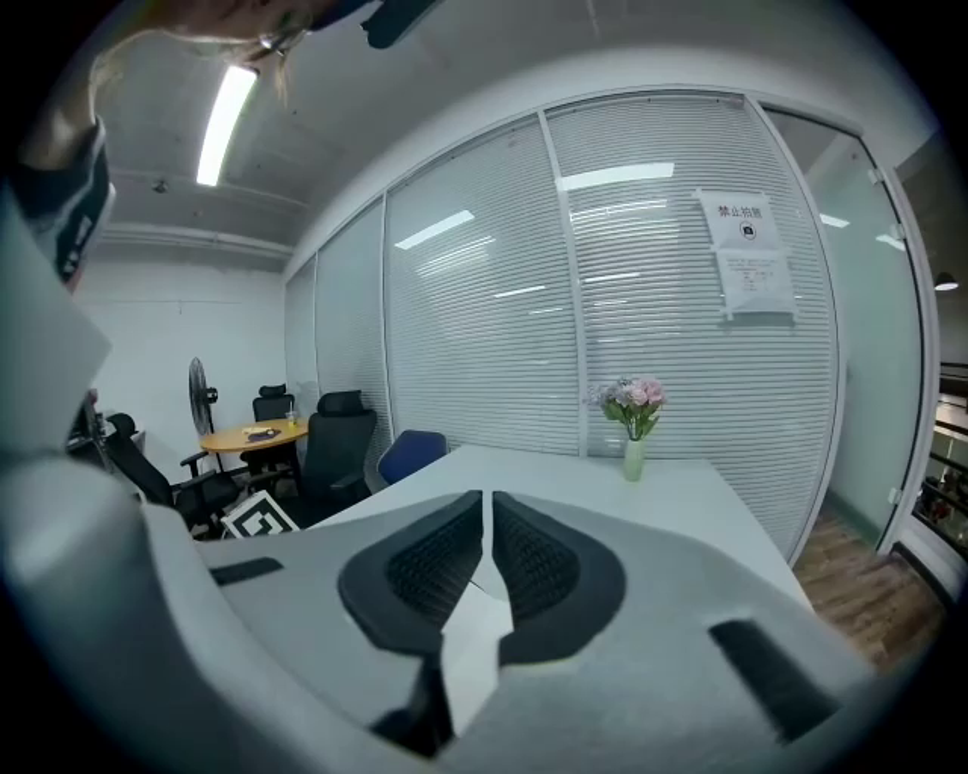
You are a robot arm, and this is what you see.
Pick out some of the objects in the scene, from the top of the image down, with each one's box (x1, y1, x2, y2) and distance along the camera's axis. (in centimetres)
1. black office chair: [251, 410, 377, 529]; 126.2 cm
2. blue chair: [378, 429, 448, 485]; 106.3 cm

